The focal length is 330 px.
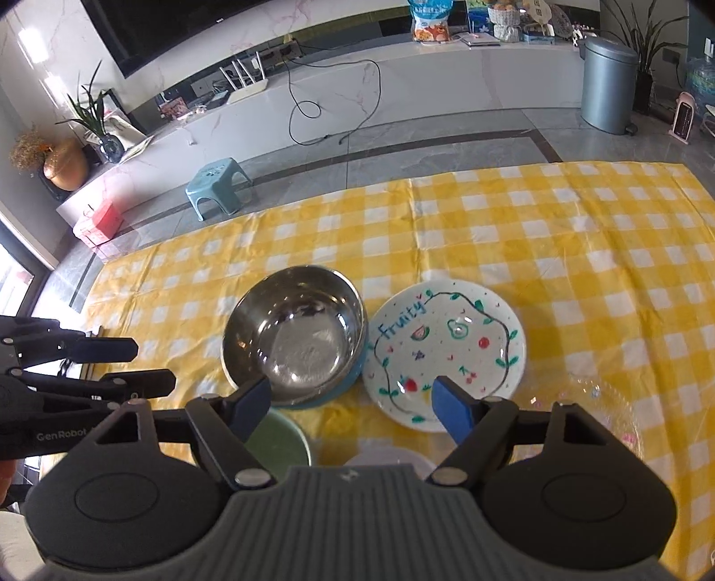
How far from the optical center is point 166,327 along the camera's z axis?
42.0 cm

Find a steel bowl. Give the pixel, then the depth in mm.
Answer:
(294, 334), 304 mm

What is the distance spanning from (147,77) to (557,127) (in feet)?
6.684

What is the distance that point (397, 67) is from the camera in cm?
111.2

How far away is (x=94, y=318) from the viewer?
0.495 meters

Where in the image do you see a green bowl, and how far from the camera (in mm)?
(275, 447), 256 mm

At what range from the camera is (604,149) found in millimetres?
954

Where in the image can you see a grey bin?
[608,84]

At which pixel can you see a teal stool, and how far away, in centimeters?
[218,187], 118.5 centimeters

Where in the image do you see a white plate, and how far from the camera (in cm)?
(447, 348), 29.2 cm

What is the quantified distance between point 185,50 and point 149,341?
1603mm

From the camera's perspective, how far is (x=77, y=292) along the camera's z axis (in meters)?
1.459

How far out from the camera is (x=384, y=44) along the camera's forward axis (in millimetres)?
1196

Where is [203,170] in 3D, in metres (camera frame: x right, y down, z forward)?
(-0.642, -0.561, 1.260)

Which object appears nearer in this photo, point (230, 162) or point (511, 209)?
point (511, 209)

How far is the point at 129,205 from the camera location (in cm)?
165.7

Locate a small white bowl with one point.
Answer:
[388,460]

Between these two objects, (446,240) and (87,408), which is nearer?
(87,408)

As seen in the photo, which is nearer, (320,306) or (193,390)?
(320,306)

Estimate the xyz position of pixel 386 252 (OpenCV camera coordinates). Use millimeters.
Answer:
(39, -56, 383)

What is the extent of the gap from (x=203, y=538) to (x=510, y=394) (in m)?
0.256

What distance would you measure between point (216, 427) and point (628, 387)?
0.328 m

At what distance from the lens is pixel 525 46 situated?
3.162 ft
